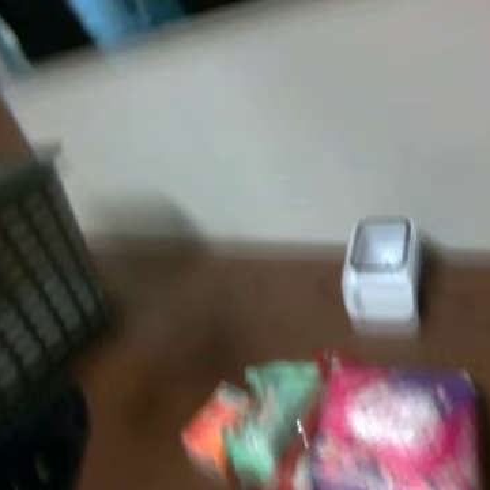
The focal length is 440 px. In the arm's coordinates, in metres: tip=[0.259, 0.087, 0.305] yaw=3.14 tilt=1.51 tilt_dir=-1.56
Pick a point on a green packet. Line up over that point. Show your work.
Green packet: pixel (283, 381)
Going straight down, the gripper lands: below the picture
Error right in the picture ~ -0.082 m
Error up in the picture ~ 0.272 m
Picture right, in the arm's axes = (cos(yaw), sin(yaw)) = (cos(3.14), sin(3.14)) = (-1.000, 0.002)
Picture up, in the arm's axes = (-sin(yaw), cos(yaw)) = (-0.002, -1.000)
Move = error right * picture right + error up * picture up = -0.082 * (-1.000, 0.002) + 0.272 * (-0.002, -1.000) = (0.081, -0.272) m
New position = tip + move = (0.259, 0.087) + (0.081, -0.272) = (0.340, -0.185) m
Distance to move = sqrt(0.081**2 + (-0.272)**2) = 0.284 m
Lined up to begin with (within 0.02 m)? 0.284 >= 0.02, so no
